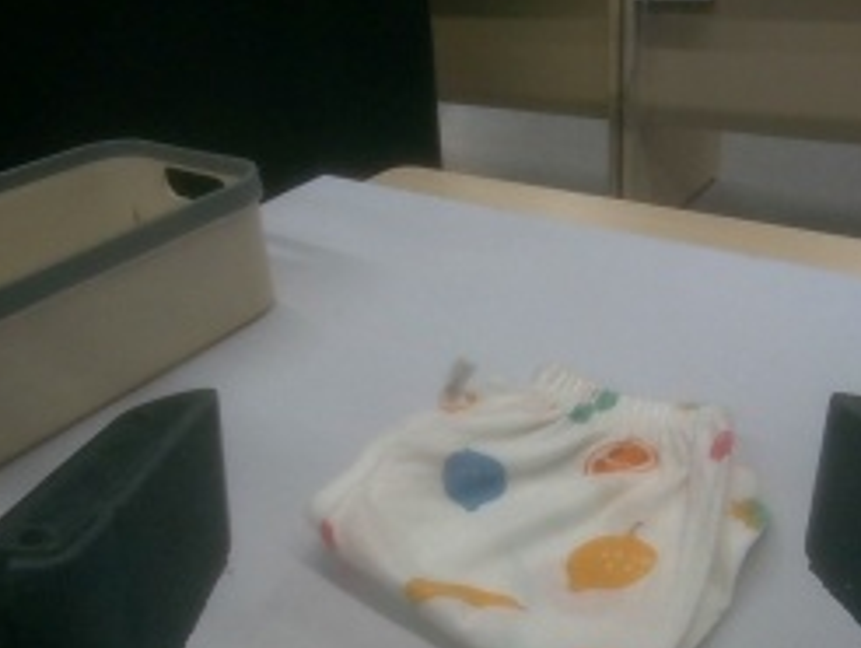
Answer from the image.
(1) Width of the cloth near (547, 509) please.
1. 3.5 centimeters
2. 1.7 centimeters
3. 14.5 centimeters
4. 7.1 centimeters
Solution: 3. 14.5 centimeters
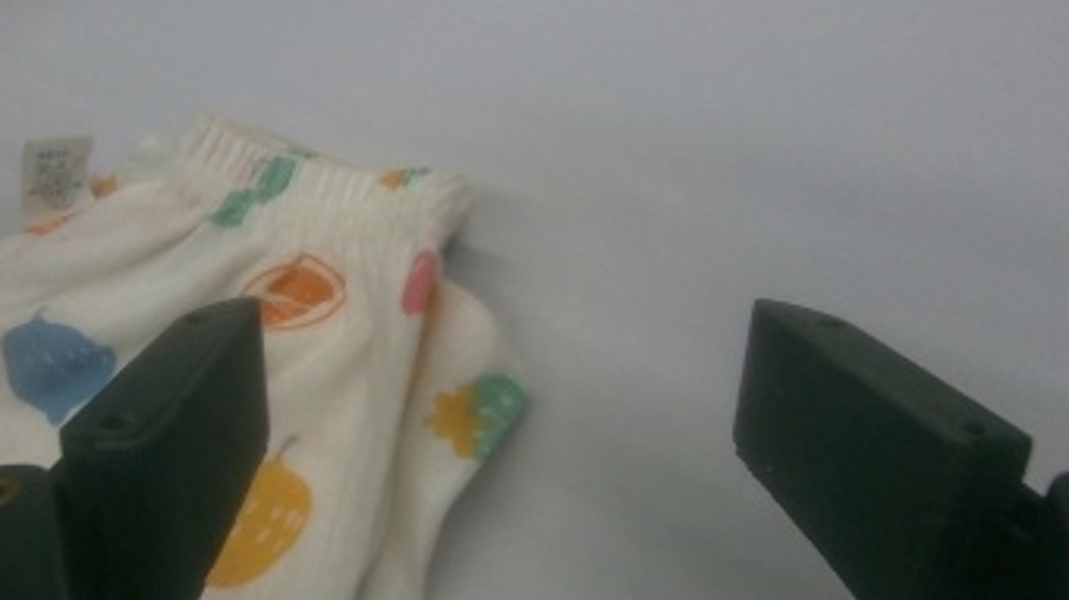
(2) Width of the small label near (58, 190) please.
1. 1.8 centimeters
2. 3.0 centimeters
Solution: 1. 1.8 centimeters
